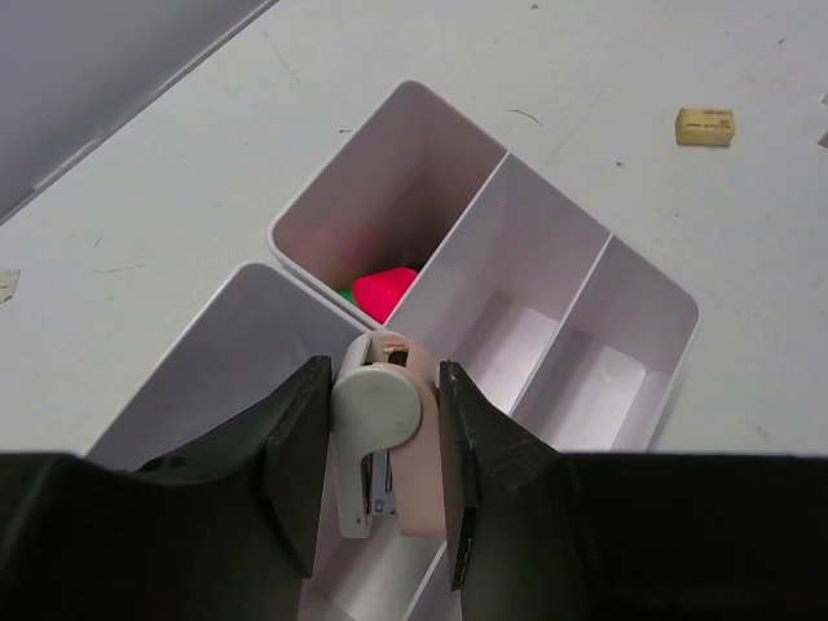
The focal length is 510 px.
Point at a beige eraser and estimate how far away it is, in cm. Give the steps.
Location: (700, 126)
Edges: (705, 109), (705, 145)
Span in pixels = 145 - 109 = 36 px
True span ≈ 2.5 cm
Distance = focal length * true span / span in pixels = 510 * 2.5 / 36 = 35.4 cm
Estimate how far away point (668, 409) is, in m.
0.265
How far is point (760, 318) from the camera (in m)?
0.281
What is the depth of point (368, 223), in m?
0.227
